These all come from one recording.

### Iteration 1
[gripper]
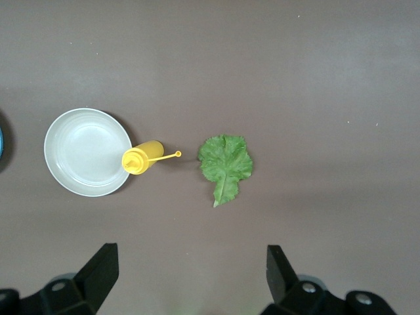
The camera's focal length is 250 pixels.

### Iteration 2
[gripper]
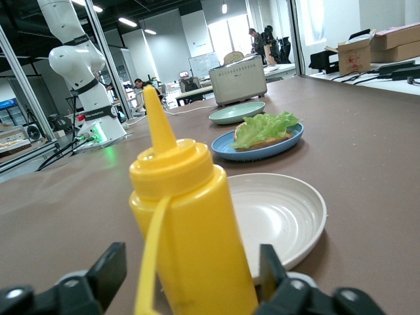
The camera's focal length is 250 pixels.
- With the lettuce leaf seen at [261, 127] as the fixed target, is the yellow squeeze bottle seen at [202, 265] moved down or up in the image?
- up
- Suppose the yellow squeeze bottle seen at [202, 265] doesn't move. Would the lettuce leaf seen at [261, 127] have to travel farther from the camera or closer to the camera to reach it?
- closer
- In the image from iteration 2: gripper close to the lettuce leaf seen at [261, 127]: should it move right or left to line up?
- right
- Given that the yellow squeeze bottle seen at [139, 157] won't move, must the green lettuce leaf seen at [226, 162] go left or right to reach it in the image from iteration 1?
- left
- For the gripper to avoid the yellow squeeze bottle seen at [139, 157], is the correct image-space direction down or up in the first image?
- down
